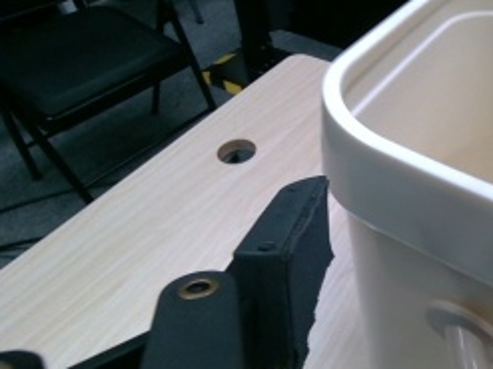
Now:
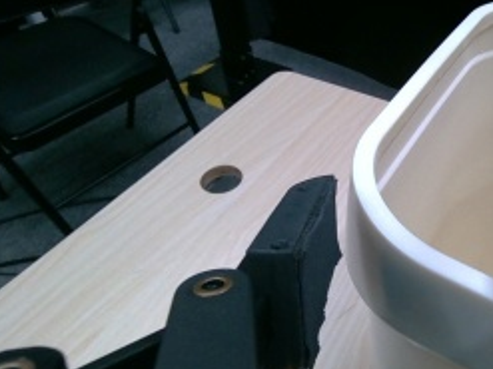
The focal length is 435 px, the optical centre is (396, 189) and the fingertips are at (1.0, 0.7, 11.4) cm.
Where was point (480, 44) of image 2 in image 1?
[454, 7]
